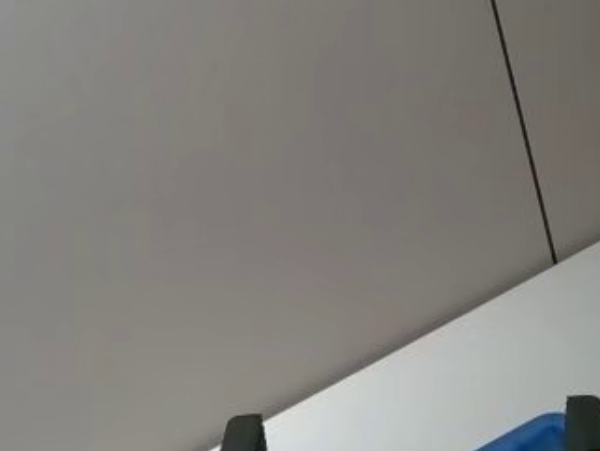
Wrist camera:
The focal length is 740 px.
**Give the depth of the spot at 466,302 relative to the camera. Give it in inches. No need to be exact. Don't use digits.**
Twenty-four inches.

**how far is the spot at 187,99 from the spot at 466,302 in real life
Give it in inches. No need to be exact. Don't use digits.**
Eleven inches.

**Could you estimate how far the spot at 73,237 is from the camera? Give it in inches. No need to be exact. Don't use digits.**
Nineteen inches.

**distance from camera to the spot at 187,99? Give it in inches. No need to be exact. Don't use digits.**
Twenty inches.

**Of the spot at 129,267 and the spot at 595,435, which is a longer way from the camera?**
The spot at 129,267.

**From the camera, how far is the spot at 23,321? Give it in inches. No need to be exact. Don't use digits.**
Nineteen inches.

